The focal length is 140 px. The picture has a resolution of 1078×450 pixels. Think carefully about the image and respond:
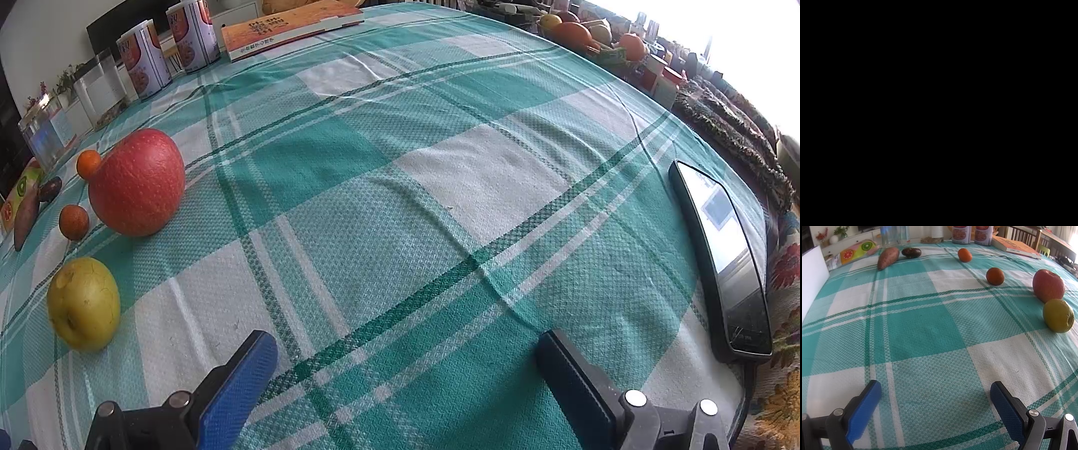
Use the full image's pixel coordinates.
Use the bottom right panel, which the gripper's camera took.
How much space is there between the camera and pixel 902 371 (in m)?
0.121

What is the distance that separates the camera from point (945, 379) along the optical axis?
0.387 feet

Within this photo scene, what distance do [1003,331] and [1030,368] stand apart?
0.176 ft

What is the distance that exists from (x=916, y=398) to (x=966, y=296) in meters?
0.150

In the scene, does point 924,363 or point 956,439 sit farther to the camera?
point 924,363

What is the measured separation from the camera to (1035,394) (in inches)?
4.16

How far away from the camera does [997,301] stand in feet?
0.626

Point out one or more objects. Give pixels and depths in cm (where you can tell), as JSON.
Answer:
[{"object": "red apple", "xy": [1048, 285], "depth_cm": 17.4}, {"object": "orange book", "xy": [1015, 247], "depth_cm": 39.8}, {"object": "clear jar", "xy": [893, 228]}, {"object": "dark fruit", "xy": [911, 252], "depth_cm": 28.1}, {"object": "sweet potato", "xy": [888, 257], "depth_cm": 25.4}, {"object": "yellow apple", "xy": [1058, 315]}]

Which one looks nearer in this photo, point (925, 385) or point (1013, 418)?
point (1013, 418)

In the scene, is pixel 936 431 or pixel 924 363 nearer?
pixel 936 431

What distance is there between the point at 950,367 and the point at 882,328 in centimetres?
8.8

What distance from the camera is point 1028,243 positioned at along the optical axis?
1.416 meters

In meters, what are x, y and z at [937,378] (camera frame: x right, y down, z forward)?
(-0.002, 0.034, 0.118)

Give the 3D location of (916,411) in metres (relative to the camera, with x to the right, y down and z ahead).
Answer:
(-0.018, 0.057, 0.099)

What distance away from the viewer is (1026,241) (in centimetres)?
143.6

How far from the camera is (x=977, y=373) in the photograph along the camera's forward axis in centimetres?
12.2

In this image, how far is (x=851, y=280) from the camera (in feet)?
0.779

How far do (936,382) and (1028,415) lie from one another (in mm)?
77
